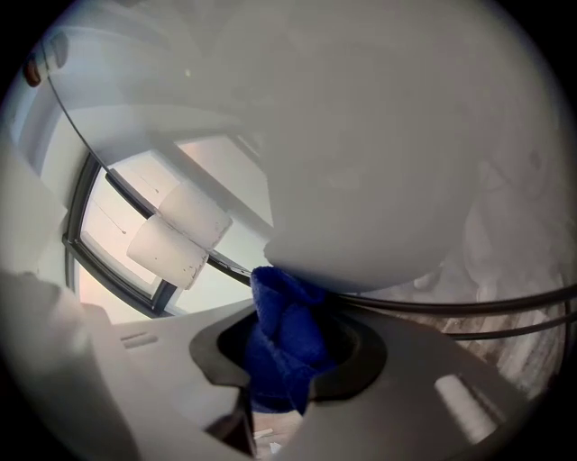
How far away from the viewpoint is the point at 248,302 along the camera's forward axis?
0.288ft

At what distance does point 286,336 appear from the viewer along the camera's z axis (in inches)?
2.70

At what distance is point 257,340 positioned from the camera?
0.067 metres

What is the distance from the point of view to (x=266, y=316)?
0.076m
